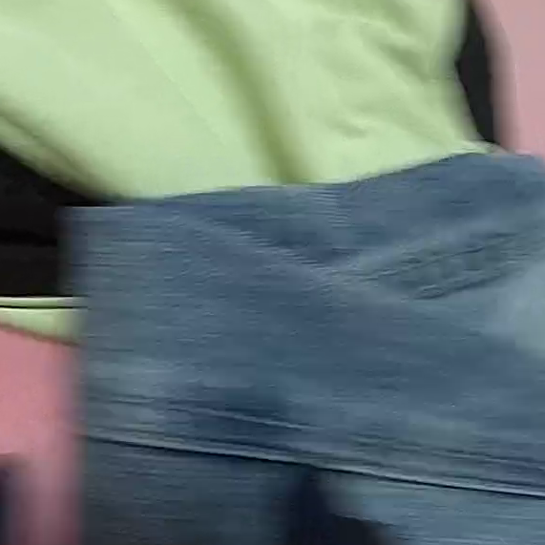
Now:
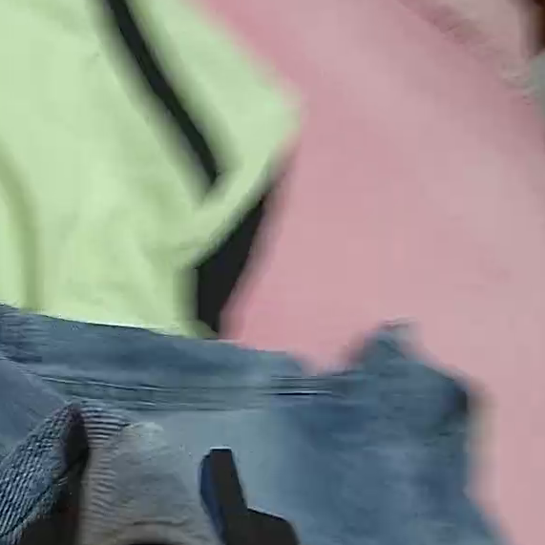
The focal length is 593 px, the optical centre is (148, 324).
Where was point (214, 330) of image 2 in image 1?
[496, 144]
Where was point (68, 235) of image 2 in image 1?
[288, 51]
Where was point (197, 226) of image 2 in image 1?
[430, 20]
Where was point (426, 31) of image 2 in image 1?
out of view
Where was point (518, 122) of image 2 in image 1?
out of view
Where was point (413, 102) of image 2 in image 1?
out of view
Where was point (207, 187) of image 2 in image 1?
out of view
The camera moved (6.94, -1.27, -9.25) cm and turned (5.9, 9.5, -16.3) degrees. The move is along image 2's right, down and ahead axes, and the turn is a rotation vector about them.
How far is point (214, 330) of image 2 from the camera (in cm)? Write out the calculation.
In image 1: (496, 144)
Lens distortion: too large to triangulate
Estimated depth ≈ 29.2 cm
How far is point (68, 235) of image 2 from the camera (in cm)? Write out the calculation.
In image 1: (288, 51)
Lens distortion: too large to triangulate
Estimated depth ≈ 26.6 cm
